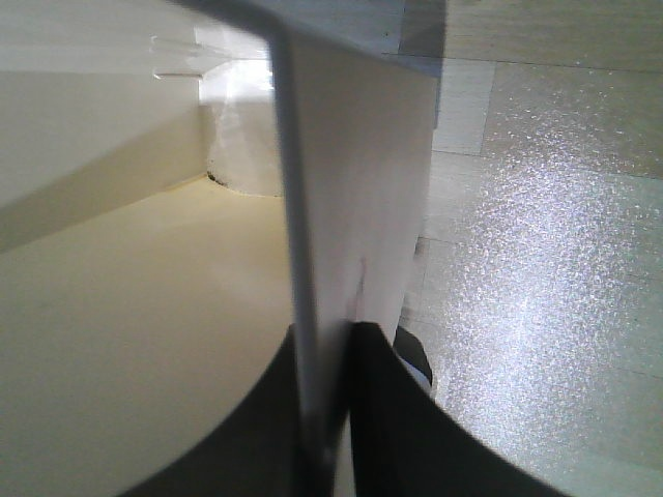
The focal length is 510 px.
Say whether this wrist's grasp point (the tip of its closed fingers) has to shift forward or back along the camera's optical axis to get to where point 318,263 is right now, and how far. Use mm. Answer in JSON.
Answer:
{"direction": "back", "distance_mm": 33}

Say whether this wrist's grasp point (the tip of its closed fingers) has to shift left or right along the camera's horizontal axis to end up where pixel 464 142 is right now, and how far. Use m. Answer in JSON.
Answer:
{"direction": "right", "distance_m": 0.182}

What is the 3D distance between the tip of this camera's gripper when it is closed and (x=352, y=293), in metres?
0.02

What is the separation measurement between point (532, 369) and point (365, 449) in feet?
2.29

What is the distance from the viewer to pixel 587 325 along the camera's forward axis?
2.225 ft

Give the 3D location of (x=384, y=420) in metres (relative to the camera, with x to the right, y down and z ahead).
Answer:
(0.008, 0.028, 0.077)

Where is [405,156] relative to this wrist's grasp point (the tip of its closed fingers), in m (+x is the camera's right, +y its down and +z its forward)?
(0.029, -0.059, 0.081)

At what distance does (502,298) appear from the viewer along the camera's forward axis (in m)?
0.71

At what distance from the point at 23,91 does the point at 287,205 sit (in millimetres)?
355

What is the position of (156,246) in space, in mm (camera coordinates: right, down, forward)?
(-127, 11, 378)

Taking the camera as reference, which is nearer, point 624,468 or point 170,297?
point 170,297

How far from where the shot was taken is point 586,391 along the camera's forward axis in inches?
27.08

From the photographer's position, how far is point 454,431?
75 mm

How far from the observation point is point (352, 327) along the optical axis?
0.374 feet

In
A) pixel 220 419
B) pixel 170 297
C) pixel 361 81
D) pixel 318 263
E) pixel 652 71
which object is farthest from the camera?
pixel 652 71

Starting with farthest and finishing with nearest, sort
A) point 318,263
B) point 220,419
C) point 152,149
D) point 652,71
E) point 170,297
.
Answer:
point 652,71 > point 152,149 > point 170,297 > point 220,419 > point 318,263

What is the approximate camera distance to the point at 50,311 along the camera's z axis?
0.31 m

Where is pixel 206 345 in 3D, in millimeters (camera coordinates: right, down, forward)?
(-67, 62, 279)

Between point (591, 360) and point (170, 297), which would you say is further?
point (591, 360)

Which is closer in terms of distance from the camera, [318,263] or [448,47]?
[318,263]

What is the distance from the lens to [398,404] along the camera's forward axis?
8.2 centimetres

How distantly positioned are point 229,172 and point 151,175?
0.09 m

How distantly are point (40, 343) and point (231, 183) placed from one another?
0.31m

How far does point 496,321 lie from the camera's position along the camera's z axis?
2.344 feet

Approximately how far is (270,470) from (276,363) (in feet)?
0.11

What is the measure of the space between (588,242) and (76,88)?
60.5cm

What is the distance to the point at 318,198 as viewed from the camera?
0.283ft
